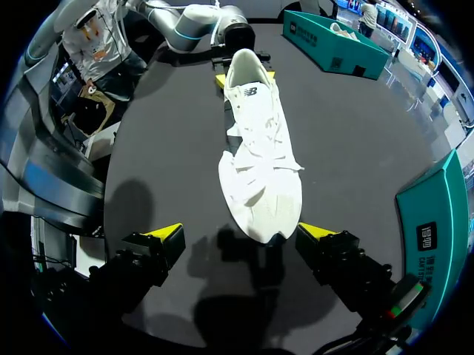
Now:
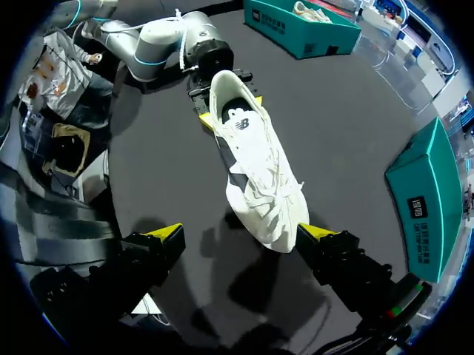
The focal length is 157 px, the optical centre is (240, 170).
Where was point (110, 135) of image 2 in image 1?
[132, 99]
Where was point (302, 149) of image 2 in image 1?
[311, 145]
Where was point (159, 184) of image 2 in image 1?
[159, 146]
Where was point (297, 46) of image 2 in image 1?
[325, 58]
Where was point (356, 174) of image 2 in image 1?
[365, 187]
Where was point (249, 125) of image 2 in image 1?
[257, 93]
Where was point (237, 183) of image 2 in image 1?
[232, 147]
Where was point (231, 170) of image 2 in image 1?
[228, 132]
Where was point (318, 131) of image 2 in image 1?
[331, 134]
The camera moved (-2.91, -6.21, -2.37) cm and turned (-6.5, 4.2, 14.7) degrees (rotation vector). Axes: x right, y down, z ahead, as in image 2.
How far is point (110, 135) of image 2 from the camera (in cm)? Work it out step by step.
Match in image 1: (132, 99)
Lens distortion: too large to triangulate
Depth by eye ≈ 34.4 cm
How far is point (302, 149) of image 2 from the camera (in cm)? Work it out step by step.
Match in image 1: (311, 145)
Lens distortion: too large to triangulate
Depth by eye ≈ 28.6 cm
